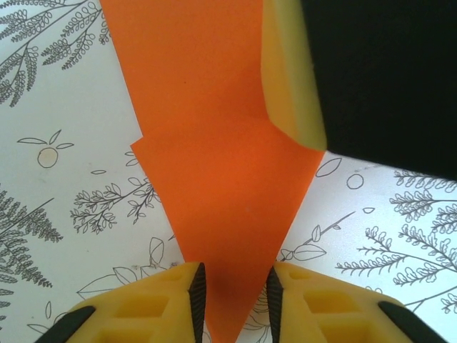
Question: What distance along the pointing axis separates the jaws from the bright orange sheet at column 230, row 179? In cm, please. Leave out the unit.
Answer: 2.4

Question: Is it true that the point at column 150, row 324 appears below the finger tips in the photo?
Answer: Yes

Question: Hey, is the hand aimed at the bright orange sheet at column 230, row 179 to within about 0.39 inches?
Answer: No

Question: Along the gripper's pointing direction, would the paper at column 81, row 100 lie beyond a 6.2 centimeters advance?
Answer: No

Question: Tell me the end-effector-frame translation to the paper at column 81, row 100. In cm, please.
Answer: left 6.1, up 5.0 and forward 4.0

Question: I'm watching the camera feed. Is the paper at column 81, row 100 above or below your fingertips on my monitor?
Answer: Above

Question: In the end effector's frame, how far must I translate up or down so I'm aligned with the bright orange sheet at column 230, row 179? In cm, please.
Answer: up 2.3

